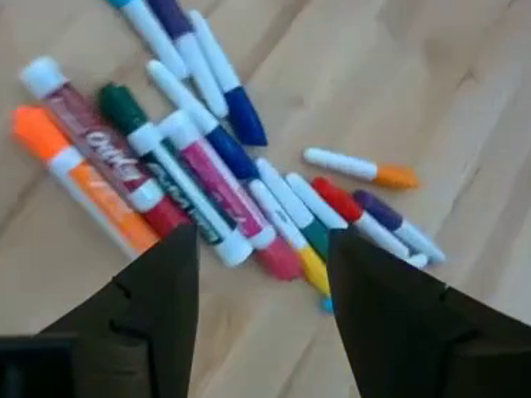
Tapping the orange marker at (37, 132) on its left edge sends it which way, toward the centre or away from the centre of the image?

Toward the centre

If this image loads line by line from the bottom up, which of the purple marker at (371, 204) or the orange marker at (37, 132) appears on screen first?

The purple marker

Looking at this photo, which side of the purple marker at (371, 204) holds the orange marker at (37, 132), left or right?

Left

After rotating the image 180 degrees, would the orange marker at (37, 132) be shown higher than the purple marker at (371, 204)?

No

